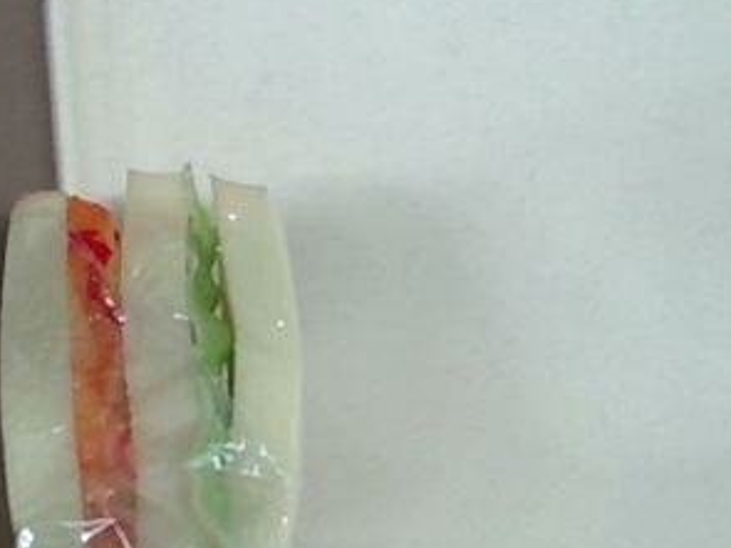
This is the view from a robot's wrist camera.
Does the camera see the point at <558, 355> from a shorter distance than the point at <105, 435>? Yes or no?

no

At which pixel can you see a wrapped sandwich, and how far away, in inches?

<154, 450>, 5.2 inches

how far between the point at <253, 102> and the point at <593, 264>
I need it in inches. Tell me briefly.

I'd say 3.7 inches.

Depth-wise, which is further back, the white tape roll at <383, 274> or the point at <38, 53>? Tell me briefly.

There isn't a white tape roll in this view.

